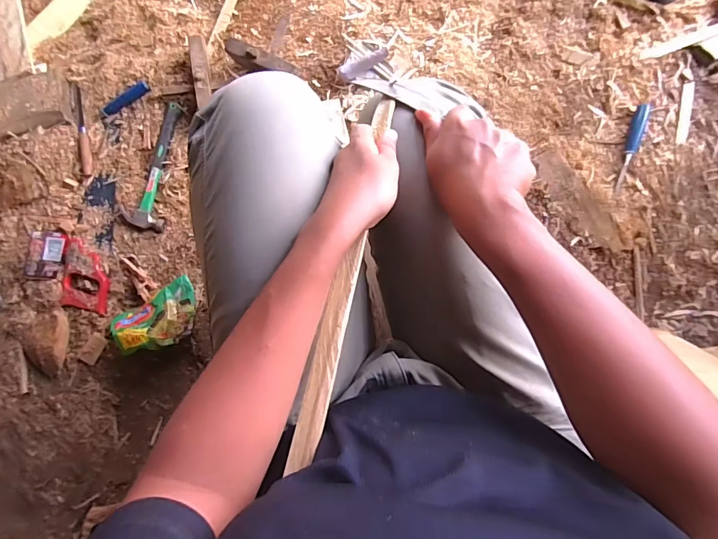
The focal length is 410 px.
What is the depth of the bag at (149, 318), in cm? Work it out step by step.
Endpoints: (114, 342), (195, 291)
True size ≈ 17.5 cm
Size in the image = √((195 − 114)² + (342 − 291)²) = 96 px
Distance from the camera = focal length × true size ÷ size in the image = 410 × 17.5 ÷ 96 = 74.7 cm
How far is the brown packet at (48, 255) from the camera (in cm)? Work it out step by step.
Endpoints: (45, 231), (45, 279)
True size ≈ 9.6 cm
Size in the image = 279 − 231 = 48 px
Distance from the camera = focal length × true size ÷ size in the image = 410 × 9.6 ÷ 48 = 82.0 cm
